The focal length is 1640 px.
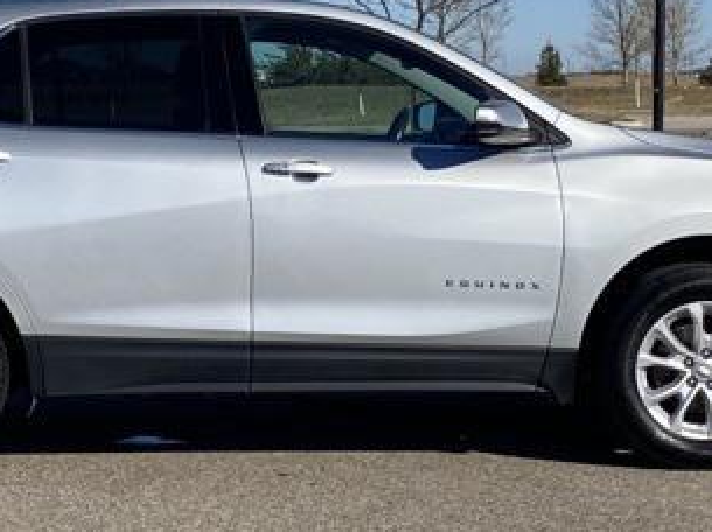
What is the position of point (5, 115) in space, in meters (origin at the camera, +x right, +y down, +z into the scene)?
(-1.34, -0.57, 6.21)

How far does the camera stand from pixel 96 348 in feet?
20.1

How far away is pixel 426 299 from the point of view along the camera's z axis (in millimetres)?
6132

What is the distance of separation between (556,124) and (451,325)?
0.87 m

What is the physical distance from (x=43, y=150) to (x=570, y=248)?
79.1 inches

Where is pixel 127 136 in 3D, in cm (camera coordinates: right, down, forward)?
(-86, -49, 616)

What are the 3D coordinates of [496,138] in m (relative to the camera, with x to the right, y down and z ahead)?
(0.52, -0.47, 6.07)

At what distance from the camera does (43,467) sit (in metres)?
6.35

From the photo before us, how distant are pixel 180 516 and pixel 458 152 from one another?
171 centimetres

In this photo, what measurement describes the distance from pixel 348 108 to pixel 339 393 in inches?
42.7

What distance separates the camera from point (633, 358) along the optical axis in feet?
20.3

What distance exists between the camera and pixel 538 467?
6.35 meters

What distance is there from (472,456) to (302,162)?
1401 mm

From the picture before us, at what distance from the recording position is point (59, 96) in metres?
6.24

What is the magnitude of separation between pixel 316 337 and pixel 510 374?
754mm

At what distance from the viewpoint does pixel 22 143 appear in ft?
20.1

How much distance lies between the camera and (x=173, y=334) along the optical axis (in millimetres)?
6098

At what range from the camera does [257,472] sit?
20.5 ft
